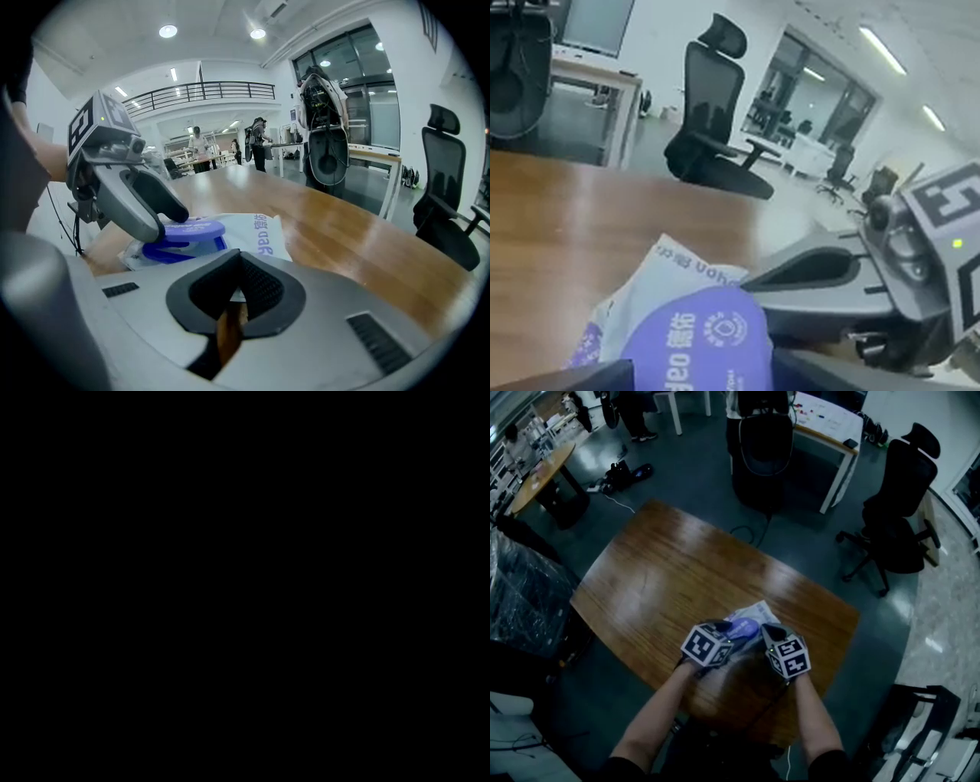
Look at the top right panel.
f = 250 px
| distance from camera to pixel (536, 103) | 71.3 cm. |
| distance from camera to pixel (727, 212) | 36.6 cm. |
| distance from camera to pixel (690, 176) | 117.0 cm. |
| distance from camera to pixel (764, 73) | 426.2 cm. |
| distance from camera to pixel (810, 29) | 411.6 cm. |
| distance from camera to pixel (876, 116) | 565.4 cm. |
